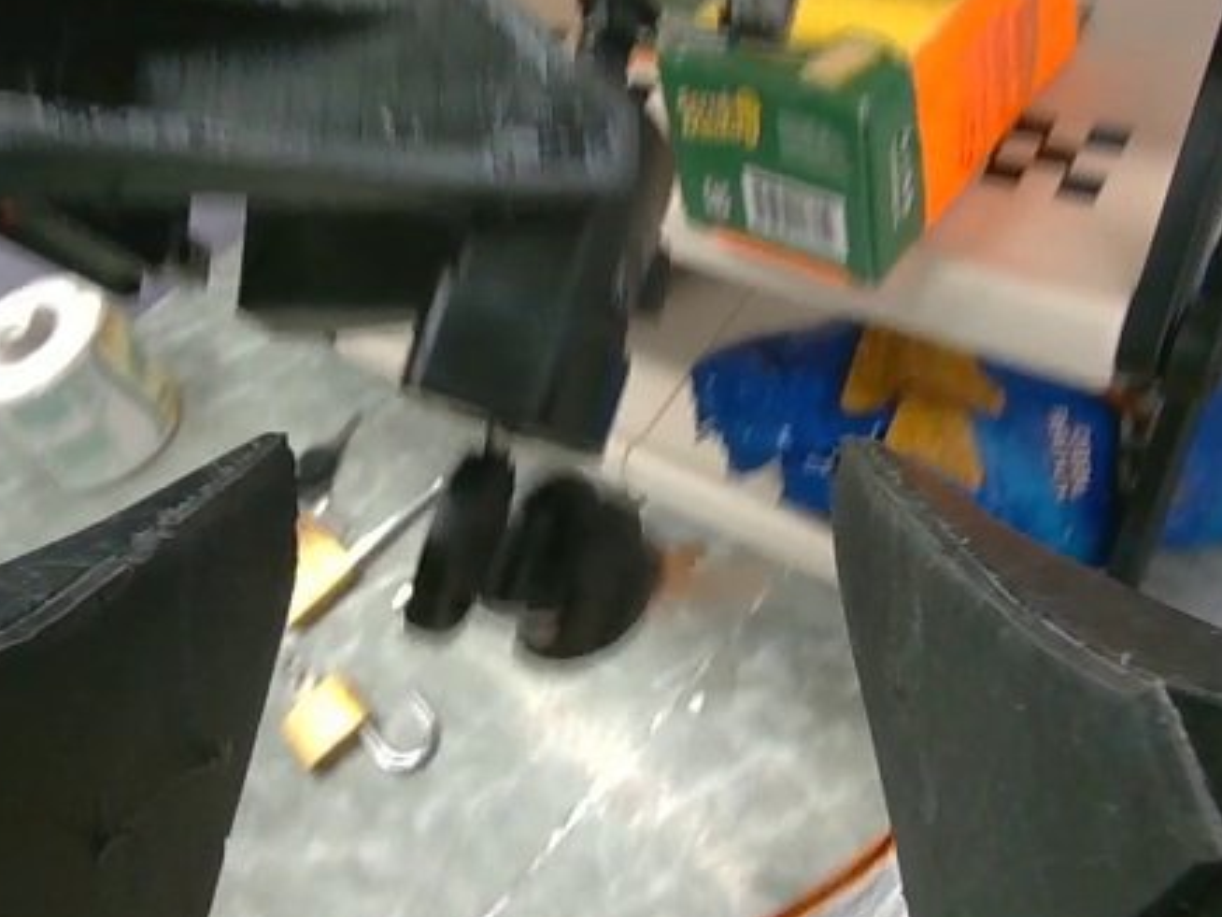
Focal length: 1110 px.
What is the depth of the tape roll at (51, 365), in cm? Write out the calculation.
Real span ≈ 9.7 cm
Edges: (10, 442), (129, 323)
Span in pixels = √((129 − 10)² + (442 − 323)²) = 168 px
Depth = focal length × real span ÷ span in pixels = 1110 × 9.7 ÷ 168 = 64.1 cm
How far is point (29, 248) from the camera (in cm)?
16.5
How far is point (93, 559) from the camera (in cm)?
9.8
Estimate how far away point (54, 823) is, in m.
0.084
